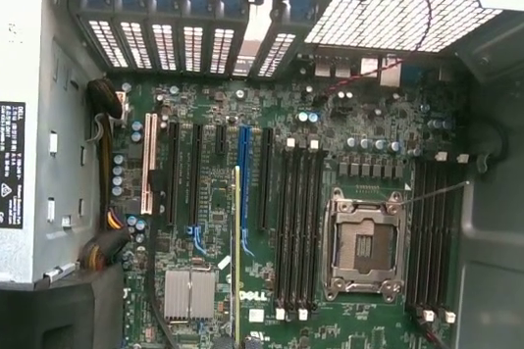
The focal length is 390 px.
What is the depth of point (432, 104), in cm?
35.3
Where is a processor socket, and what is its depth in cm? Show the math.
Position in the image: (364, 244)
Endpoints: (361, 292), (366, 201)
Span in pixels = sqrt((366 - 361)^2 + (292 - 201)^2) = 91 px
Actual span ≈ 8.3 cm
Depth = focal length * actual span / span in pixels = 390 * 8.3 / 91 = 35.6 cm
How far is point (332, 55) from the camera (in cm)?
32.6
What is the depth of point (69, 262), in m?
0.260
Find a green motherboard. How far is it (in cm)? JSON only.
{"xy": [371, 132], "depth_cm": 35.1}
